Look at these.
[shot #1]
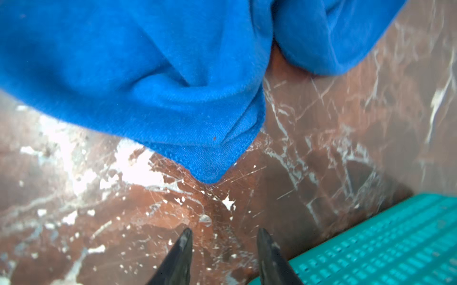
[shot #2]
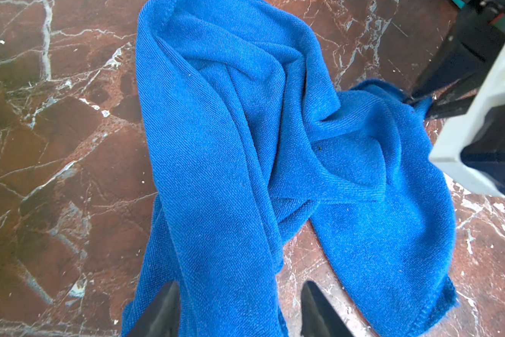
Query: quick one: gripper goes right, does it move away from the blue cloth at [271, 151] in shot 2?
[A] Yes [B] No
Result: B
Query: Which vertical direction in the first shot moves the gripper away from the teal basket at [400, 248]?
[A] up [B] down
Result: A
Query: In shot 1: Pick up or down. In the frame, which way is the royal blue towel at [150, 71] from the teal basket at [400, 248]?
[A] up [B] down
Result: A
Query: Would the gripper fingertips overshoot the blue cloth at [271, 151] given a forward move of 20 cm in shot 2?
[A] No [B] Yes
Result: B
